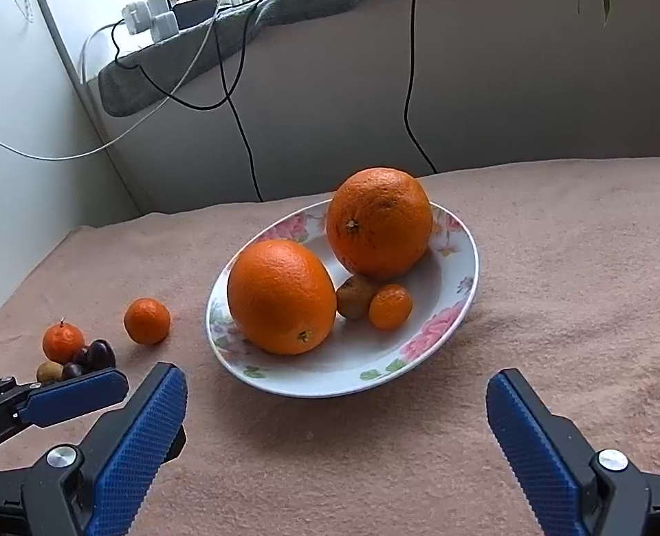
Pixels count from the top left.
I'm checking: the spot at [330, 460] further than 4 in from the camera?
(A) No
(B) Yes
(B)
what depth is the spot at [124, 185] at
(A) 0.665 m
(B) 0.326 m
(A)
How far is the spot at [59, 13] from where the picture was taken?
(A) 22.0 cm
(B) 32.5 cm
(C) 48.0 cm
(C)
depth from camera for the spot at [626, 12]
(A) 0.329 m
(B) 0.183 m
(A)
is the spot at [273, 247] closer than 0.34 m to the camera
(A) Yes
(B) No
(A)
